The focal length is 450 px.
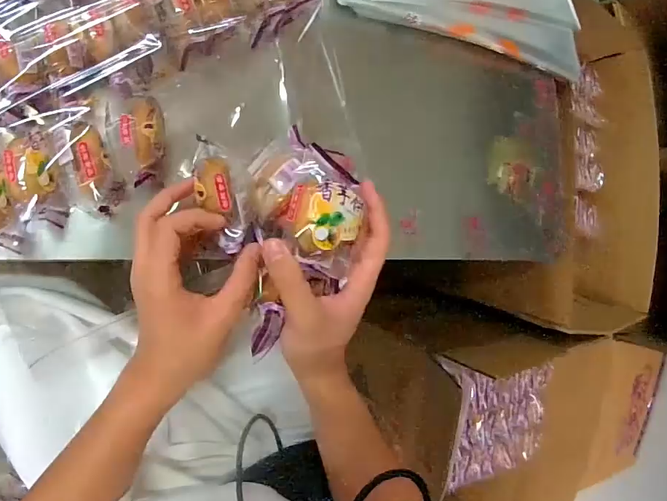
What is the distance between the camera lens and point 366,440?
0.366 metres

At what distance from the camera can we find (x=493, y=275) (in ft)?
2.509

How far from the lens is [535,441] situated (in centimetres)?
85.9

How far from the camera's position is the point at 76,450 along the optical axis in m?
0.286

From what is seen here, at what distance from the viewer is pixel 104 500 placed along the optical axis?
27.7cm

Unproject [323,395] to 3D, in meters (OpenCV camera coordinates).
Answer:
(-0.005, 0.113, 0.342)

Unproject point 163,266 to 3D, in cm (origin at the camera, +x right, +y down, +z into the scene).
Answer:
(-11.5, 1.0, 28.9)

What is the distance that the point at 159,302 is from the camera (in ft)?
0.944

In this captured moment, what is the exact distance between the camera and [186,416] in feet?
1.502

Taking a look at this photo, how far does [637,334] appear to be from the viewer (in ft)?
2.683

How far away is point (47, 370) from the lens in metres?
0.394
